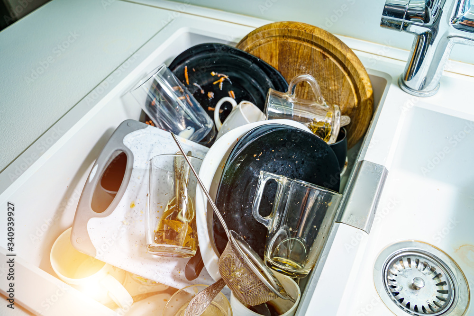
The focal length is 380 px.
Tell me the distance from the camera to the clear glass mug near (295, 223). (Unit: centimeters) Round it. Digits only.
Answer:
39
In the real world, how wide is the clear glass mug near (295, 223) (centimeters)? Round it. Digits only.
Answer:
10
What is the depth value of the white bowl (centimeters)? Round it. Digits only.
Answer:
42
